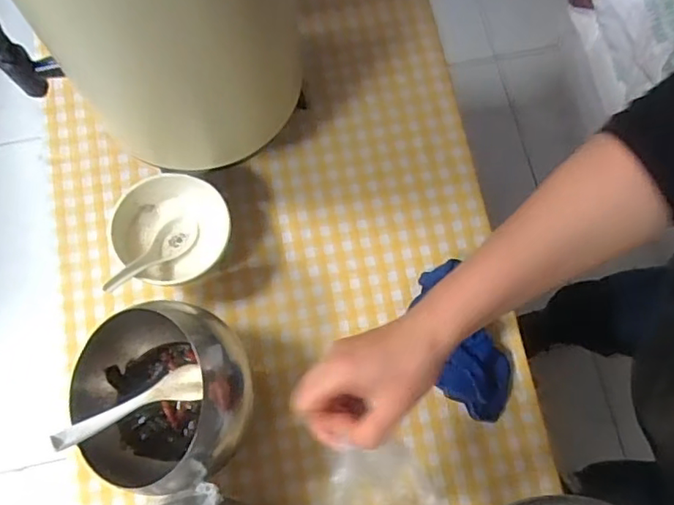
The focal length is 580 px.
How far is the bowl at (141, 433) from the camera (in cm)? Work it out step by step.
Endpoints: (161, 301), (161, 496)
Real size ≈ 18.9 cm
Apparent size = 496 - 301 = 195 px
Depth = focal length × real size / apparent size = 580 × 18.9 / 195 = 56.2 cm
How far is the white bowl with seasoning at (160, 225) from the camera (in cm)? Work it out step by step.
Endpoints: (109, 232), (231, 232)
Real size ≈ 13.3 cm
Apparent size = 231 - 109 = 122 px
Depth = focal length × real size / apparent size = 580 × 13.3 / 122 = 63.2 cm
